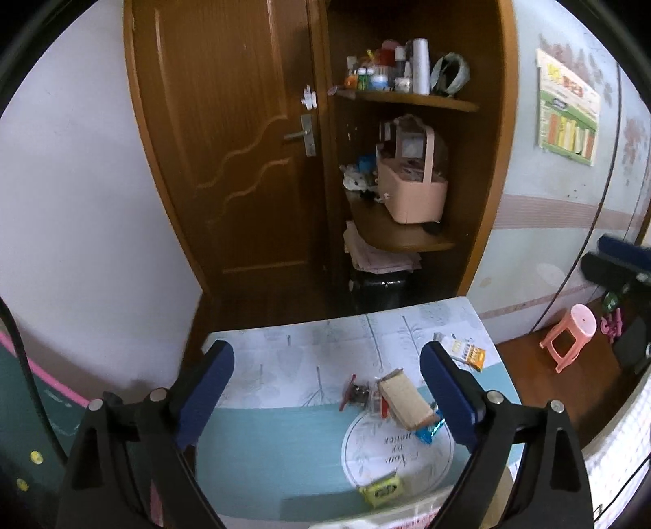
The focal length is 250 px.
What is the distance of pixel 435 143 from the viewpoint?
584 mm

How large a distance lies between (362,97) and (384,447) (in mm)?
719

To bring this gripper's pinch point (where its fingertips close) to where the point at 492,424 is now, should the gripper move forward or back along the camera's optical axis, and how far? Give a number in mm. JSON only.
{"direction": "back", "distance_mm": 79}

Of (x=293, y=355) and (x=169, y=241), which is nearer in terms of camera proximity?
(x=293, y=355)

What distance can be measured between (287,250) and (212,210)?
470 mm

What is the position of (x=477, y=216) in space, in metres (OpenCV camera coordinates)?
(0.409, -0.158, 0.564)

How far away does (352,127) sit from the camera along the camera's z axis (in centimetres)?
93.5

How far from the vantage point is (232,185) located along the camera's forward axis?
3.578 ft

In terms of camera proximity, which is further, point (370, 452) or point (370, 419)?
point (370, 419)

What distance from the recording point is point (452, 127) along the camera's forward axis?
554 mm

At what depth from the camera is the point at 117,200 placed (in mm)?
722

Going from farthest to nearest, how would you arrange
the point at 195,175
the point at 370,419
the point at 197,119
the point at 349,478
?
1. the point at 195,175
2. the point at 197,119
3. the point at 370,419
4. the point at 349,478

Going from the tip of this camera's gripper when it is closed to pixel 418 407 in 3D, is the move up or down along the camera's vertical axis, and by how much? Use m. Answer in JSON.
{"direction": "down", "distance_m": 0.198}

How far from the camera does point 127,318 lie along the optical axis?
2.538 feet

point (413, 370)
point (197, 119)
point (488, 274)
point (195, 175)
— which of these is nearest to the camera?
point (413, 370)

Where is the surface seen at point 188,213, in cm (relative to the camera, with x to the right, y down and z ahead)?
(-71.8, -33.1, 115.6)

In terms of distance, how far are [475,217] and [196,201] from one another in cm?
121.2

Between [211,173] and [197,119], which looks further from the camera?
[211,173]

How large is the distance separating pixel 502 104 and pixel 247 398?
2.694ft

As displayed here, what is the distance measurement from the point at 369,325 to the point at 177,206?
1.145m

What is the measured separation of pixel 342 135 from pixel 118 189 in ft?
3.245

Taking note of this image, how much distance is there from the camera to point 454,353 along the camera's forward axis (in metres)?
0.452

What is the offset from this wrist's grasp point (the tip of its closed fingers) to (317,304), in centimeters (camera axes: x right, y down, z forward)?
(-3.6, 13.4, 133.7)

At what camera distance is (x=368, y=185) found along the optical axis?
0.929 metres

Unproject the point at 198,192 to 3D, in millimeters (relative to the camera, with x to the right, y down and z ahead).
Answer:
(-625, -416, 1090)

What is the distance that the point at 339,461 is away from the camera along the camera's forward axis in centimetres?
34.0

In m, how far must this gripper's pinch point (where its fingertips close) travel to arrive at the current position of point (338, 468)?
0.354
